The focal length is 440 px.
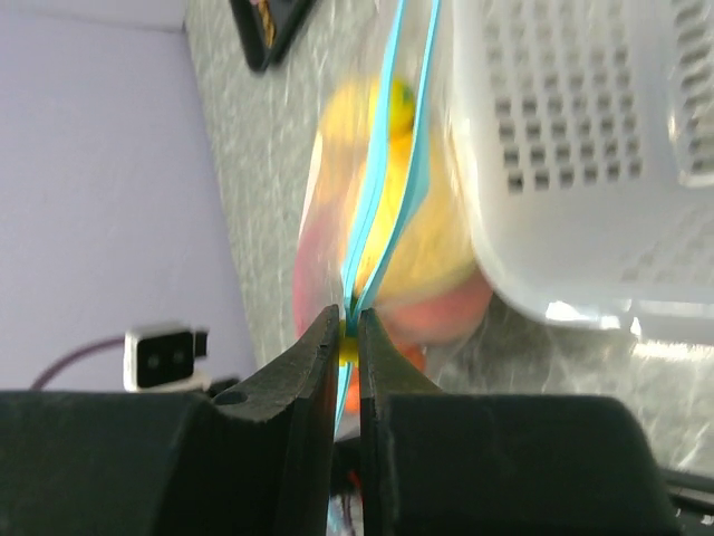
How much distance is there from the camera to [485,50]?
17.4 cm

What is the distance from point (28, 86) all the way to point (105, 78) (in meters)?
0.11

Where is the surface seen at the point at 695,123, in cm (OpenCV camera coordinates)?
(14.9, -6.4, 19.5)

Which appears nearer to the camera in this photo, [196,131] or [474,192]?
[474,192]

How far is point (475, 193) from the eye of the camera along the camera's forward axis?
0.17 m

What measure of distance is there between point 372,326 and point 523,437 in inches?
3.59

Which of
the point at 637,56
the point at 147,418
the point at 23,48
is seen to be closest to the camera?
the point at 147,418

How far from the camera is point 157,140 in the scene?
0.77 m

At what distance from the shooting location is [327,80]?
441 millimetres

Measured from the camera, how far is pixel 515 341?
11.86 inches

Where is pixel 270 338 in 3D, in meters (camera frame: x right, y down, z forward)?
(-0.148, 0.114, 0.685)

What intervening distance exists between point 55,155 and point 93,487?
2.721 feet

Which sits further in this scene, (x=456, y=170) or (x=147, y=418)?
(x=456, y=170)

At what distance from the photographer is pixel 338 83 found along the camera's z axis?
42.6 centimetres

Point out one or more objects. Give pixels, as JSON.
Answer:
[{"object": "teal-blue zipper", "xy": [380, 168]}]

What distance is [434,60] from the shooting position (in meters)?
0.17

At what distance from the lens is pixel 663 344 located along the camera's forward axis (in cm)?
22.5

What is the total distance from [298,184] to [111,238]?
378mm
